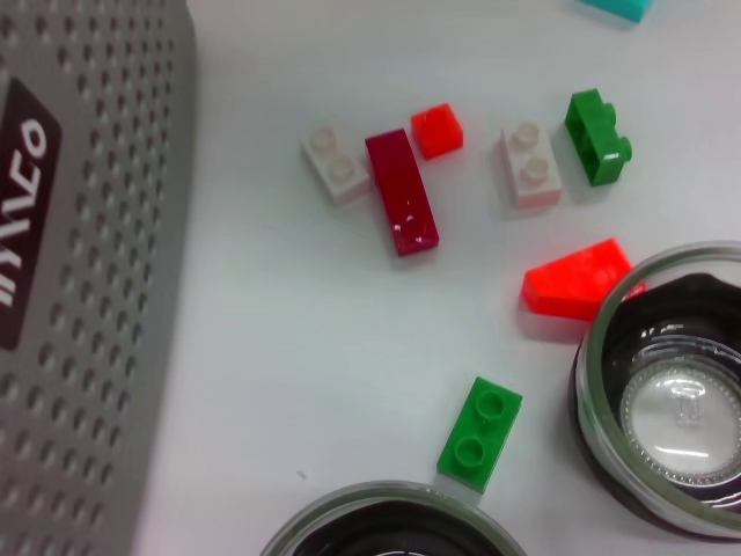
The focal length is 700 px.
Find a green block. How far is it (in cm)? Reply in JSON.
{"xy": [475, 446], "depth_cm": 21.1}
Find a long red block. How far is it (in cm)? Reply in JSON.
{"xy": [570, 289], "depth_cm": 22.6}
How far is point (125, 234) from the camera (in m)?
0.204
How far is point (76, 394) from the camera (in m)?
0.178
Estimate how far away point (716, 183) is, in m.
0.251
